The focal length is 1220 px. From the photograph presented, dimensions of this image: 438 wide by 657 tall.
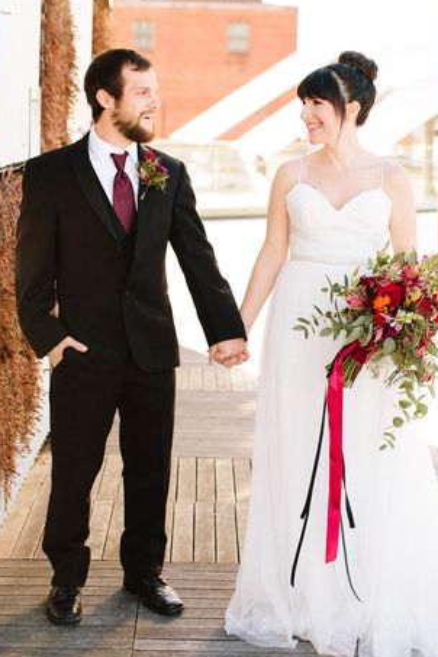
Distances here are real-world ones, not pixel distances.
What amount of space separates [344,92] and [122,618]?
1.91 m

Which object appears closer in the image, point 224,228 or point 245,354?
point 245,354

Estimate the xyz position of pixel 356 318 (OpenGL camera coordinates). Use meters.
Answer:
(0.43, 0.03, -3.82)

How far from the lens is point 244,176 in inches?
818

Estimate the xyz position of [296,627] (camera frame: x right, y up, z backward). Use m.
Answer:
(0.25, -0.98, -4.04)

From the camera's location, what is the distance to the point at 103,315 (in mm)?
3971

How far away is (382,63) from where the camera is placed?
88.5 feet

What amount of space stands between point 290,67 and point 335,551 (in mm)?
36322

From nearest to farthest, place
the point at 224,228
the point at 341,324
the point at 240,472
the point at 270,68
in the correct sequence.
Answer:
the point at 341,324, the point at 240,472, the point at 224,228, the point at 270,68

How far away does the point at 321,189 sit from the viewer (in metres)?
4.11

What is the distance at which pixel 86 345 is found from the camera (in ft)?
13.0

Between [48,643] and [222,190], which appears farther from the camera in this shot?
[222,190]

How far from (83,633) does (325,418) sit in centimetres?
106

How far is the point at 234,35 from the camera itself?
44.4 m

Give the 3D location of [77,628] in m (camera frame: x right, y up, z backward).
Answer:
(-0.47, -0.99, -4.06)

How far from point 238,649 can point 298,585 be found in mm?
291

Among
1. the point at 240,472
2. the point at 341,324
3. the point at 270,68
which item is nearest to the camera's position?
the point at 341,324

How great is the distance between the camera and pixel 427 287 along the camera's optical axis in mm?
3743

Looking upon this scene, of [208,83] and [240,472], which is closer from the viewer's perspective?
[240,472]

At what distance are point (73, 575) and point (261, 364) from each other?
0.95 m

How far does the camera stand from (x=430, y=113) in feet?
77.4

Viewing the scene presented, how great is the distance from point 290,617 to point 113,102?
1779mm

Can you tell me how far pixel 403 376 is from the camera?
3915 mm
